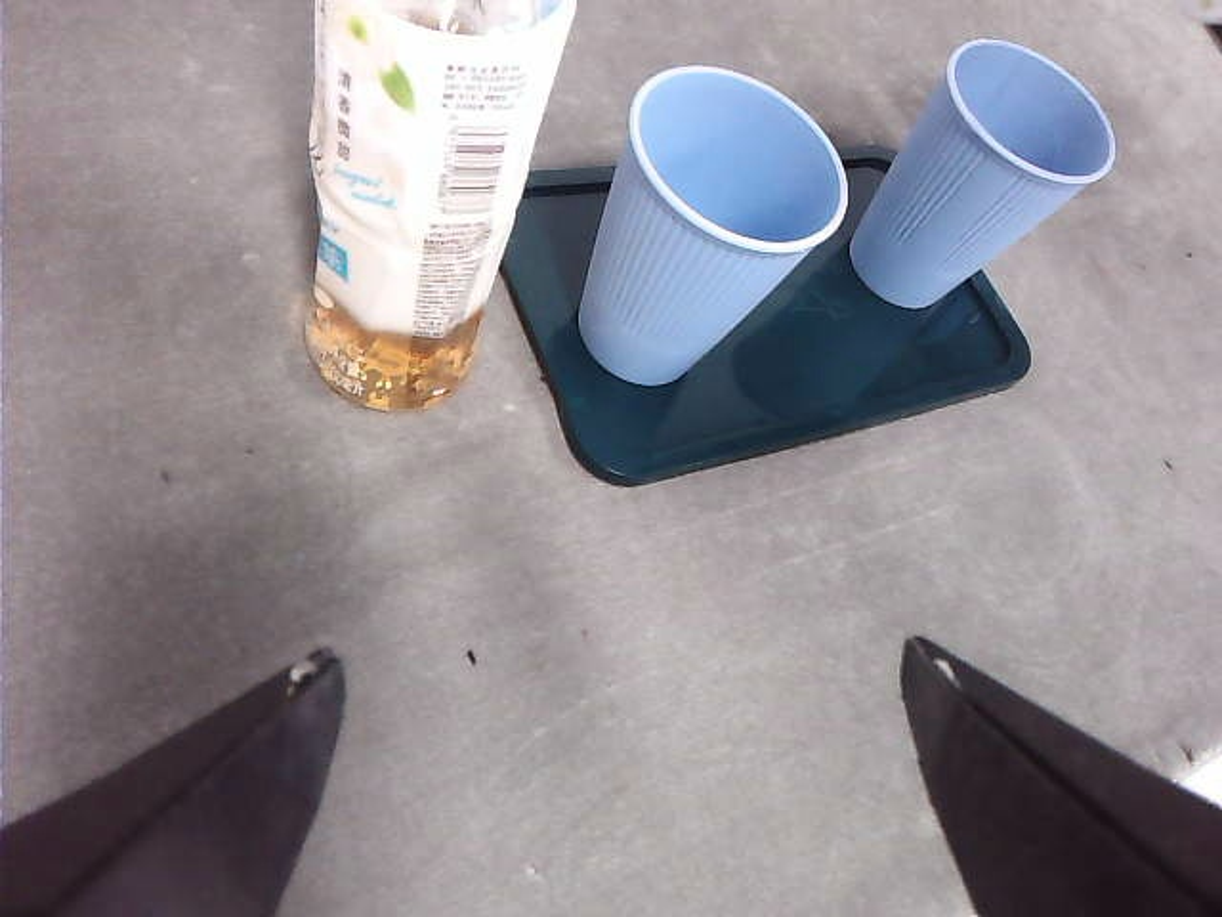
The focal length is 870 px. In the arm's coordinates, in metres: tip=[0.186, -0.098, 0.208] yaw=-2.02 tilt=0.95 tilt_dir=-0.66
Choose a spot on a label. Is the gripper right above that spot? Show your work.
Label: pixel (426, 119)
Going straight down, the gripper lands at: (462, 865)
Gap right in the picture ≈ -0.044 m
Gap up in the picture ≈ 0.153 m
Picture right, in the arm's axes = (cos(yaw), sin(yaw)) = (cos(-2.02), sin(-2.02)) = (-0.434, -0.901)
Picture up, in the arm's axes = (-sin(yaw), cos(yaw)) = (0.901, -0.434)
Move = gap right × picture right + gap up × picture up = -0.044 × (-0.434, -0.901) + 0.153 × (0.901, -0.434) = (0.157, -0.027) m
Target = tip + move = (0.186, -0.098) + (0.157, -0.027) = (0.343, -0.125) m
Length of the move = √(0.157² + (-0.027)²) = 0.159 m
Lined up (within 0.02 m)? 0.159 ≥ 0.02, so no
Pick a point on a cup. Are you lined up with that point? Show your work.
Cup: pixel (732, 186)
Going straight down, the gripper lands at: (462, 865)
Gap right in the picture ≈ 0.074 m
Gap up in the picture ≈ 0.242 m
Picture right, in the arm's axes = (cos(yaw), sin(yaw)) = (cos(-2.02), sin(-2.02)) = (-0.434, -0.901)
Picture up, in the arm's axes = (-sin(yaw), cos(yaw)) = (0.901, -0.434)
Move = gap right × picture right + gap up × picture up = 0.074 × (-0.434, -0.901) + 0.242 × (0.901, -0.434) = (0.186, -0.172) m
Target = tip + move = (0.186, -0.098) + (0.186, -0.172) = (0.372, -0.270) m
Length of the move = √(0.186² + (-0.172)²) = 0.253 m
Lined up (within 0.02 m)? 0.253 ≥ 0.02, so no
